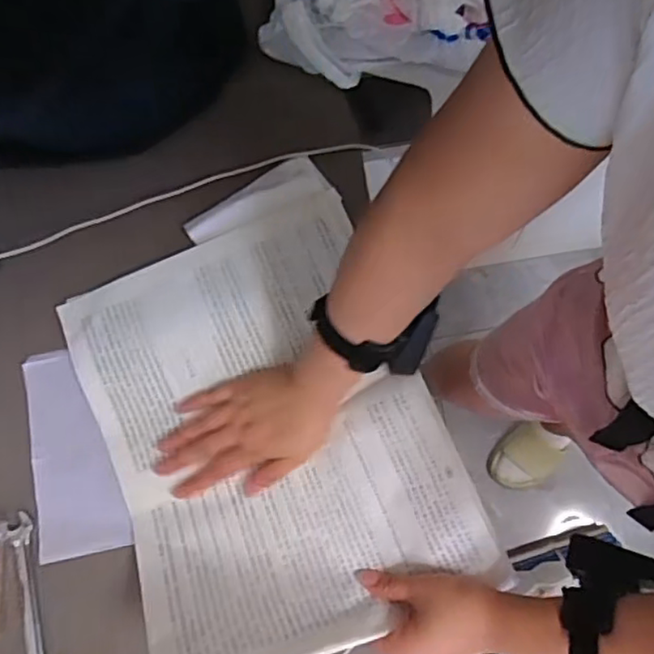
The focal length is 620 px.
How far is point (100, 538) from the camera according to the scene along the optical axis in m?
0.598

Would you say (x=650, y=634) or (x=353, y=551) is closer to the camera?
(x=650, y=634)

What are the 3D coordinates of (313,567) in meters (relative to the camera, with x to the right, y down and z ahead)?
(-0.011, 0.215, 0.561)

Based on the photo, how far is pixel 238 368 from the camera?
24.58 inches

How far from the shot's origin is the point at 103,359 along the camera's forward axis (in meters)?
0.628

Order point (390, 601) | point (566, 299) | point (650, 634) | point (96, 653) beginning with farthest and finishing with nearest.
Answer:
point (566, 299) → point (96, 653) → point (390, 601) → point (650, 634)

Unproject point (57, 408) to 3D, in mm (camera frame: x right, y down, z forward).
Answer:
(-261, 79, 628)

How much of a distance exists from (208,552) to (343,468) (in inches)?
5.59

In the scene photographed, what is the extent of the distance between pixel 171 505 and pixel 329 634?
19.2 centimetres

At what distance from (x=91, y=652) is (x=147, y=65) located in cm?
58.3

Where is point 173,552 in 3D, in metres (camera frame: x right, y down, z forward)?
(-0.137, 0.204, 0.578)

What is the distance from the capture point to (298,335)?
0.619 meters

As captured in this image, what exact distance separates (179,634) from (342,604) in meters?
0.132

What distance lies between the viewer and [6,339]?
2.249 feet

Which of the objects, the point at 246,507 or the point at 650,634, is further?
the point at 246,507

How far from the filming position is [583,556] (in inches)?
18.55

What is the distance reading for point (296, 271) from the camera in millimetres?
627

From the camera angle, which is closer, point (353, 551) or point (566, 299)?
point (353, 551)

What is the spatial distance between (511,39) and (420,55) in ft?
1.358

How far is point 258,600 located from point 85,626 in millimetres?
180

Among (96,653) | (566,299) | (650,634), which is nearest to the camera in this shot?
(650,634)

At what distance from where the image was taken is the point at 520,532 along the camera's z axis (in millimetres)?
1275

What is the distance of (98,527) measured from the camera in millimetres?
599
